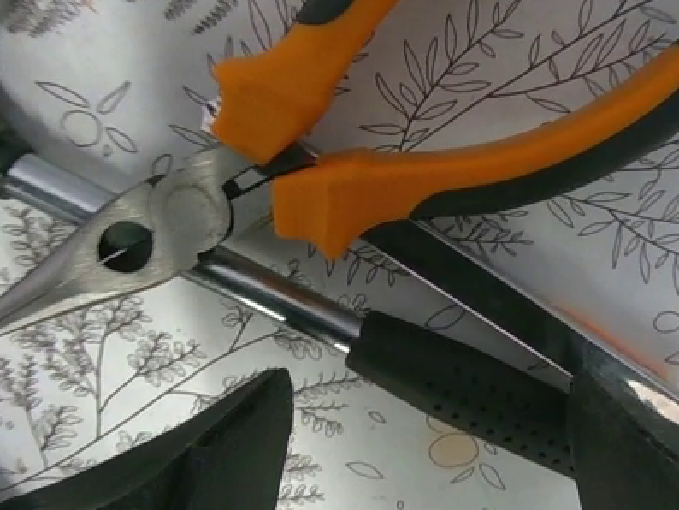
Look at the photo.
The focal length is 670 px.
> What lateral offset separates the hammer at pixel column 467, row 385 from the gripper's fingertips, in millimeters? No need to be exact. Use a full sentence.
Taken left-right from the claw, the hammer at pixel column 467, row 385 is located 9 mm right.
